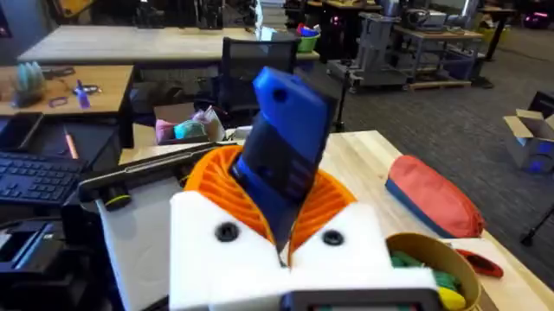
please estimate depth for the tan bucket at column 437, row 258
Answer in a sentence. The range from the camera to the tan bucket at column 437, row 258 is 0.498 meters.
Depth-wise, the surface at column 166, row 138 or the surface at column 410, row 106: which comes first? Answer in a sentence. The nearer to the camera, of the surface at column 166, row 138 and the surface at column 410, row 106, is the surface at column 166, row 138.
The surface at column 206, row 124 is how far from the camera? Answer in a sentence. The image puts the surface at column 206, row 124 at a depth of 1.081 meters.
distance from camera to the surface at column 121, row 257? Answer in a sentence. The distance between the lens and the surface at column 121, row 257 is 0.260 meters.
